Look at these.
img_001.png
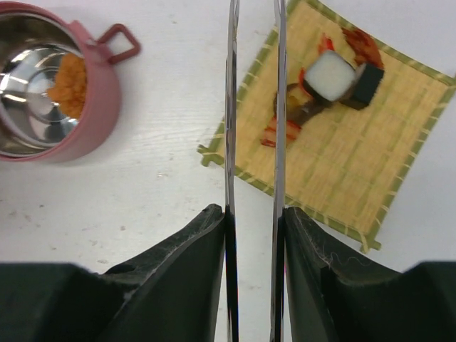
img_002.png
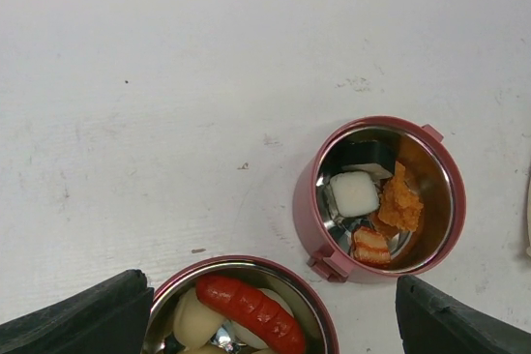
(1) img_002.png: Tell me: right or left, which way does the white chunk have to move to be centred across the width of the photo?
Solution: left
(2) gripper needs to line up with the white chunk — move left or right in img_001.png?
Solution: right
